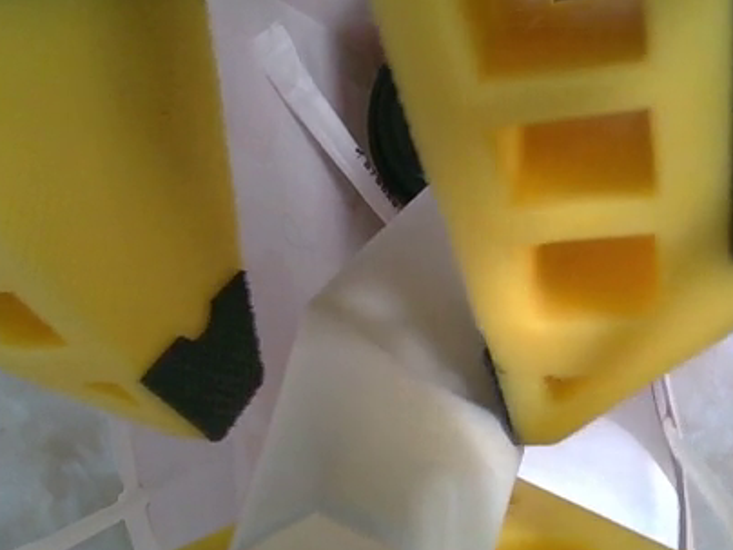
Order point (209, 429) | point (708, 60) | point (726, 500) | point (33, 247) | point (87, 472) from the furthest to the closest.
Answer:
point (87, 472)
point (726, 500)
point (209, 429)
point (33, 247)
point (708, 60)

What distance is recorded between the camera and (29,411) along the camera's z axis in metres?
0.514

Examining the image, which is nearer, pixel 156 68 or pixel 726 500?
pixel 156 68

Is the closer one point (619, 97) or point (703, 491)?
point (619, 97)

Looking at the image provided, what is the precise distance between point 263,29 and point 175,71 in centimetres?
19.6

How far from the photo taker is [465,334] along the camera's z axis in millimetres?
77

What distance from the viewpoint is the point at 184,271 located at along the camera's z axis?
9.3 centimetres

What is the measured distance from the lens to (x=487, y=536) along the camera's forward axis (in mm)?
64

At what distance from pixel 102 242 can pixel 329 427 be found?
0.034 meters

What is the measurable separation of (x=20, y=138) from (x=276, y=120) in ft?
0.710

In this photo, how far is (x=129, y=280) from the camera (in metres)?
0.084

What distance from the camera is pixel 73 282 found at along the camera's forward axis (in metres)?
0.077

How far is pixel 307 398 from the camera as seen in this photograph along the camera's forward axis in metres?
0.069

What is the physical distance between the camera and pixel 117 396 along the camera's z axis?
8.8cm

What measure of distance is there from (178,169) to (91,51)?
1.8 cm

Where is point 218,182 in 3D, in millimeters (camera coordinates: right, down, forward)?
(-20, -13, 101)

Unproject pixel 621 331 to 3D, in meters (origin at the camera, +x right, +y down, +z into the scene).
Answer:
(0.021, 0.005, 0.057)

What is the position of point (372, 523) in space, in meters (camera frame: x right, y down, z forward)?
(0.001, 0.020, 0.059)

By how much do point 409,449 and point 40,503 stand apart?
526mm

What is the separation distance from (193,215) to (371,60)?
0.218 m

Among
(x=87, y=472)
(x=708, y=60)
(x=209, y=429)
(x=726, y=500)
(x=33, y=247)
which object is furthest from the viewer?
(x=87, y=472)

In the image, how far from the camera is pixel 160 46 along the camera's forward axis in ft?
0.299

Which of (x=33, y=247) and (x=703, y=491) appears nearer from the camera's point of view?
(x=33, y=247)
